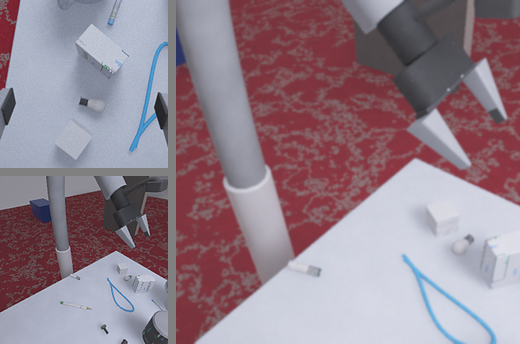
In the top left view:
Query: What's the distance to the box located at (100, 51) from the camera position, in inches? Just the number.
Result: 11.4
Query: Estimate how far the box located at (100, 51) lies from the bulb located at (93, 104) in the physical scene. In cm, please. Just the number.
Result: 8.7
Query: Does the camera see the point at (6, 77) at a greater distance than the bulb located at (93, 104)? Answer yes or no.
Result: Yes
